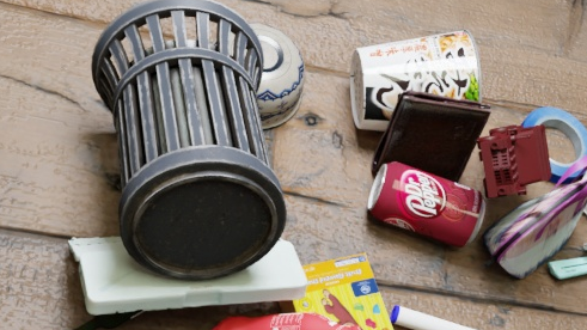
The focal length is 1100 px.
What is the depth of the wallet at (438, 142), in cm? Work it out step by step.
Edges: (384, 131), (475, 146)
Physical span ≈ 9.8 cm
Apparent span = √((475 − 384)² + (146 − 131)²) = 92 px
Depth = focal length × physical span / apparent span = 1100 × 9.8 / 92 = 117.2 cm
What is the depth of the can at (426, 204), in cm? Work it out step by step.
Edges: (372, 185), (482, 223)
Physical span ≈ 12.3 cm
Apparent span = √((482 − 372)² + (223 − 185)²) = 116 px
Depth = focal length × physical span / apparent span = 1100 × 12.3 / 116 = 116.6 cm
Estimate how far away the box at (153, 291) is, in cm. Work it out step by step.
Edges: (80, 279), (300, 262)
Physical span ≈ 20.4 cm
Apparent span = √((300 − 80)² + (279 − 262)²) = 221 px
Depth = focal length × physical span / apparent span = 1100 × 20.4 / 221 = 101.5 cm
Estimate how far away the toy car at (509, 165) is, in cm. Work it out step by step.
Edges: (509, 125), (520, 195)
Physical span ≈ 7.4 cm
Apparent span = √((520 − 509)² + (195 − 125)²) = 71 px
Depth = focal length × physical span / apparent span = 1100 × 7.4 / 71 = 114.6 cm
